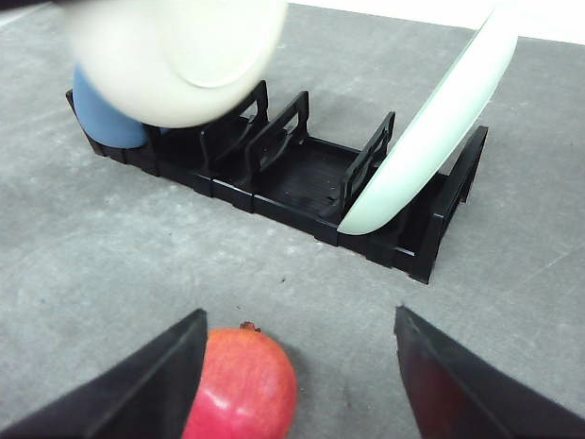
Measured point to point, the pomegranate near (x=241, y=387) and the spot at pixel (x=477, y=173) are 32 cm apart.
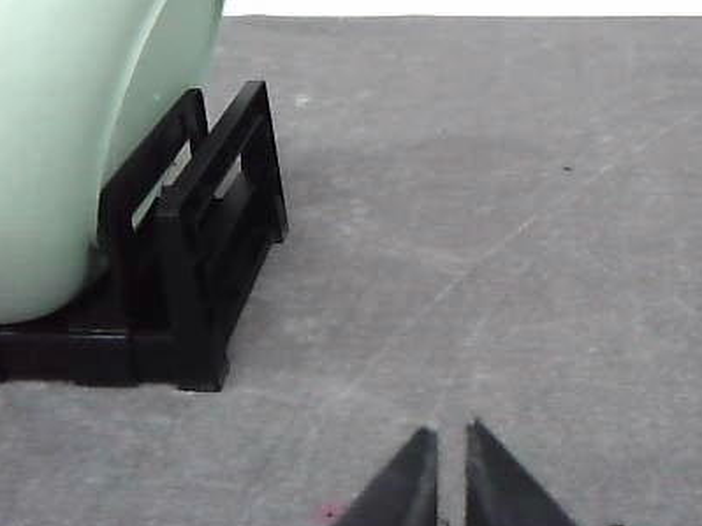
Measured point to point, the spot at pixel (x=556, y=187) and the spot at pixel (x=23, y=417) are 27 cm apart.
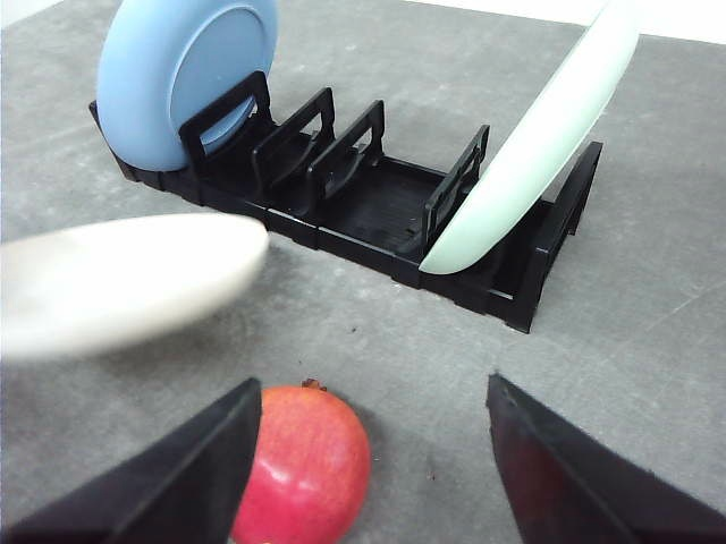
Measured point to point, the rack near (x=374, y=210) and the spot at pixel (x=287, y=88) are 24 cm apart.
